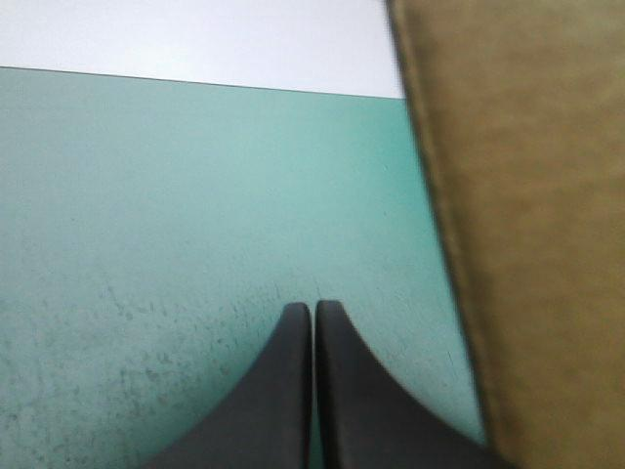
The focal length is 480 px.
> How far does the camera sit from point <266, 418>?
~70 millimeters.
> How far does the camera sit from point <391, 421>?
~69 millimeters.
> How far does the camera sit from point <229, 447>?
~62 millimeters.
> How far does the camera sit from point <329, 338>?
~97 millimeters.
